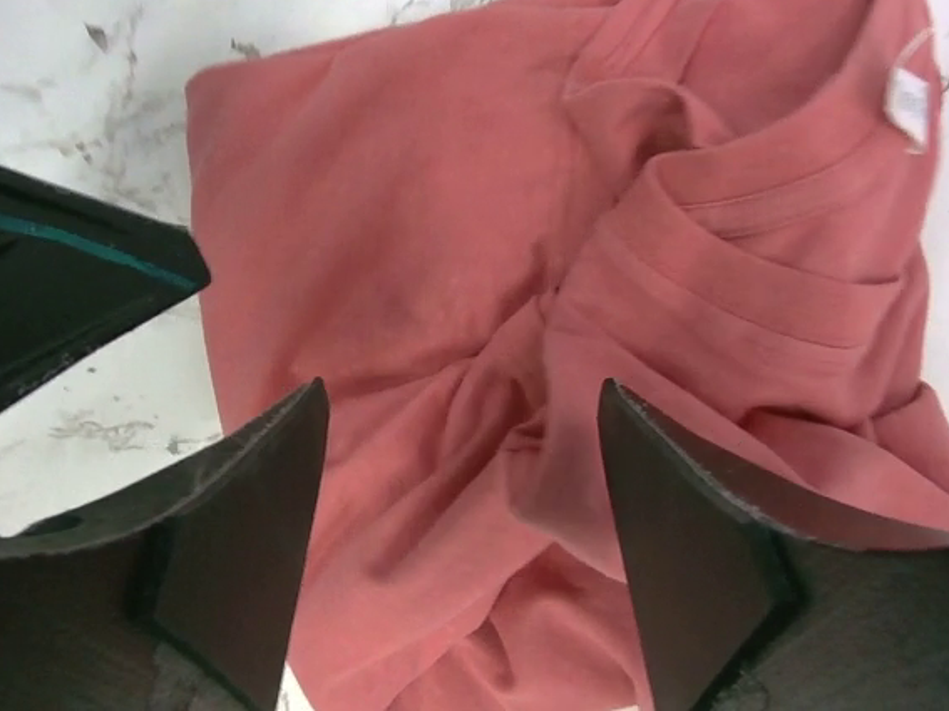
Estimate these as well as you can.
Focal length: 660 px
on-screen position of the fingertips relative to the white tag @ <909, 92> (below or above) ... below
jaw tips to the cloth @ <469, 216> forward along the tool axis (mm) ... 87
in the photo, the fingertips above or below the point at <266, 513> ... above
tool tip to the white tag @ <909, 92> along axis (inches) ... 3.1
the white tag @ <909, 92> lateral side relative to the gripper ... right
